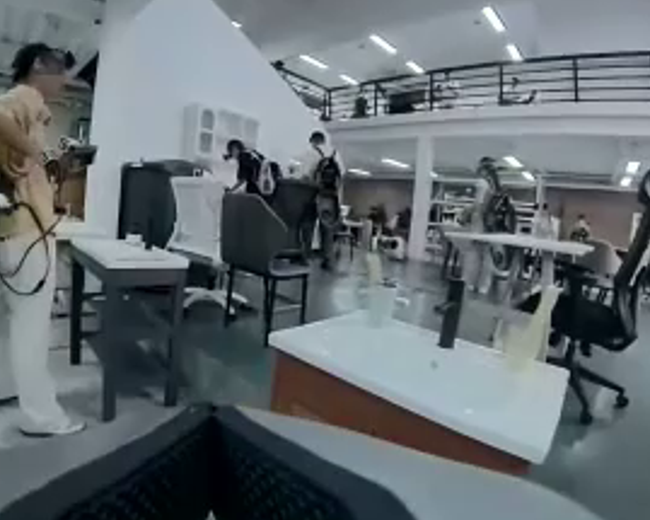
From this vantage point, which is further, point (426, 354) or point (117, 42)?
point (117, 42)

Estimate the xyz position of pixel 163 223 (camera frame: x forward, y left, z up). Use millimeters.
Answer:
(2445, 1160, 258)

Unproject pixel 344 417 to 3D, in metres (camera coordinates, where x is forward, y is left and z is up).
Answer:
(0.767, -0.050, -0.330)

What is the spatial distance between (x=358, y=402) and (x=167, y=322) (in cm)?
120.7

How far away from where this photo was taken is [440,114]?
6128 millimetres

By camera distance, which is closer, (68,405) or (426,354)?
(426,354)

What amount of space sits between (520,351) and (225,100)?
4177 mm

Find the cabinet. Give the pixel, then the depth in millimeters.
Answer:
(390,429), 701 millimeters

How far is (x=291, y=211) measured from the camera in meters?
2.615

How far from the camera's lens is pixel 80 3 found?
224.3 centimetres

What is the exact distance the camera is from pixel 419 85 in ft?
22.477

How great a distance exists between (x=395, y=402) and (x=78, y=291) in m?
1.840

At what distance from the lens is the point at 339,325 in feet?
3.371

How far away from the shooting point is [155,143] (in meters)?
3.323

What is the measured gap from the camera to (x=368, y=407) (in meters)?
0.729

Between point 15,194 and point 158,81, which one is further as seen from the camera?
point 158,81

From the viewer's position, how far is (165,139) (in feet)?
11.237

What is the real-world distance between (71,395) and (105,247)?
800 millimetres
